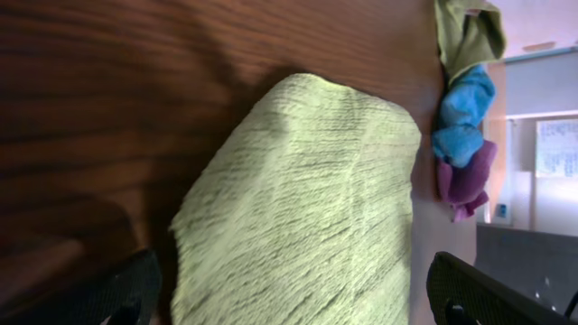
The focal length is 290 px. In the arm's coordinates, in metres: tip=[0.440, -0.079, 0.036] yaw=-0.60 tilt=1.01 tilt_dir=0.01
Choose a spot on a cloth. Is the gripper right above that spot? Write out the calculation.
Cloth: pixel (307, 199)
Going straight down, the gripper lands at: (214, 248)
Offset right in the picture ≈ 0.069 m
Offset up in the picture ≈ 0.017 m
Picture right, in the arm's axes = (cos(yaw), sin(yaw)) = (cos(-0.60), sin(-0.60)) = (0.825, -0.565)
Picture up, in the arm's axes = (-sin(yaw), cos(yaw)) = (0.565, 0.825)
Move = offset right × picture right + offset up × picture up = 0.069 × (0.825, -0.565) + 0.017 × (0.565, 0.825) = (0.067, -0.025) m
Goal = tip + move = (0.440, -0.079) + (0.067, -0.025) = (0.507, -0.104) m
Distance to move = √(0.067² + (-0.025)²) = 0.072 m
Lined up (within 0.02 m)? 0.072 ≥ 0.02, so no
